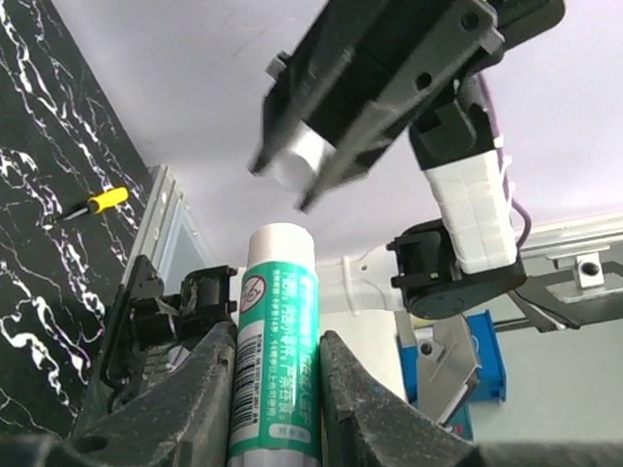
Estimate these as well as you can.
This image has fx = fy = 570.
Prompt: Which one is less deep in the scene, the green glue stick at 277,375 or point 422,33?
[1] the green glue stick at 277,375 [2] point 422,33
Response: [1] the green glue stick at 277,375

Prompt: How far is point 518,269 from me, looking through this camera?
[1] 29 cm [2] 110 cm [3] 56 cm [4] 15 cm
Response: [3] 56 cm

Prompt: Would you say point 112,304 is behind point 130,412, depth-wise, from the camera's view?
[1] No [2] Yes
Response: [2] Yes

